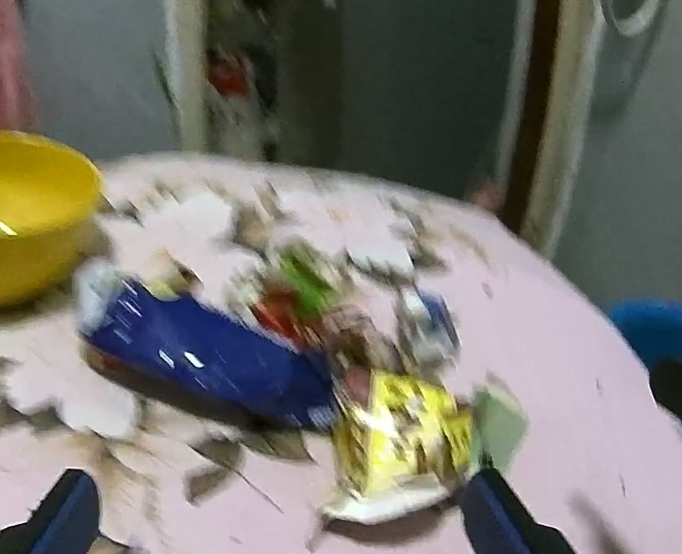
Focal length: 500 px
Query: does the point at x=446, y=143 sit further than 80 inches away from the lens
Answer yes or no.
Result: No.
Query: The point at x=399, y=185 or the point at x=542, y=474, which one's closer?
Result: The point at x=542, y=474.
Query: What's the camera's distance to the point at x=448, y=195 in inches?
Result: About 52.9 inches.
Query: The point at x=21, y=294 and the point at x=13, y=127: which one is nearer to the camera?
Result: The point at x=21, y=294.
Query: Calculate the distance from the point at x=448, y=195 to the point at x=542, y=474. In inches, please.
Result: About 47.6 inches.
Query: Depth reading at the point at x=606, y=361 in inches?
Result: About 10.9 inches.
